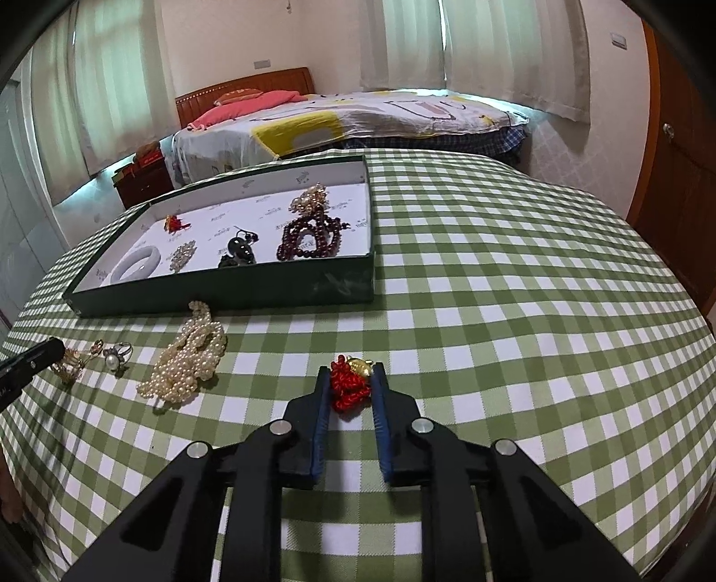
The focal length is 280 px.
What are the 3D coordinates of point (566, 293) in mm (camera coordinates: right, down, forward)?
(158, -10, 154)

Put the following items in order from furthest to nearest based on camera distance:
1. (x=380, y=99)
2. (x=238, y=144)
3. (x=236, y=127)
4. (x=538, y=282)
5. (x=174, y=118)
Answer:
1. (x=174, y=118)
2. (x=380, y=99)
3. (x=236, y=127)
4. (x=238, y=144)
5. (x=538, y=282)

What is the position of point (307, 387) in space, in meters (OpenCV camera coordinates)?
(-0.021, 0.039, 0.131)

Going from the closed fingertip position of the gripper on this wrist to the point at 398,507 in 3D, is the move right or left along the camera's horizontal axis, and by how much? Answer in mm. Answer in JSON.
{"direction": "right", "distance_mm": 19}

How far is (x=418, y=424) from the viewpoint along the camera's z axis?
7.6 cm

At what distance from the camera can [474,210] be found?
0.802ft

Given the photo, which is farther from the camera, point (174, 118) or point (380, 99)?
point (174, 118)

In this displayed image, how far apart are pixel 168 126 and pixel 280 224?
2.39 meters

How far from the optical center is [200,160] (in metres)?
0.92

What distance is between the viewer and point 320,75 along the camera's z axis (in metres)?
1.98

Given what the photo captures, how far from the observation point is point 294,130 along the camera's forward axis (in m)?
0.51

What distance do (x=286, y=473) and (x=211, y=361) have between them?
0.10 m

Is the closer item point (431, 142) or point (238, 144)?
point (238, 144)

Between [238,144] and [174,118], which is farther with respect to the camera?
[174,118]

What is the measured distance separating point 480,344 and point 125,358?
0.784 ft

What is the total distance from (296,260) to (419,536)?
0.14 metres

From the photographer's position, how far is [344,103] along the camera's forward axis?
0.79 m

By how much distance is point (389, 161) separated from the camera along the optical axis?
34.6 cm

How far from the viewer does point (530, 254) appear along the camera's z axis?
0.619ft

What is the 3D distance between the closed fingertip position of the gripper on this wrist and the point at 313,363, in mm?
24

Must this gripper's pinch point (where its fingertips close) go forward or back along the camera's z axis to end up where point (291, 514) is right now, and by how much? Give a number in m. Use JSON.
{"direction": "back", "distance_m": 0.042}

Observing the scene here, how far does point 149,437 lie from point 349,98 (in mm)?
1525

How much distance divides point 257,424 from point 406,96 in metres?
1.61

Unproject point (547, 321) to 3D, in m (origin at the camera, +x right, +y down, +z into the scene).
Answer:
(0.123, 0.008, 0.137)

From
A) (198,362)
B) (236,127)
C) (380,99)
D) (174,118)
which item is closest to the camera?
(198,362)

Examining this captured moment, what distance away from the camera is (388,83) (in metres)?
1.47

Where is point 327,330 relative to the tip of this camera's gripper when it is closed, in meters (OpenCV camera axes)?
(-0.014, -0.024, 0.026)
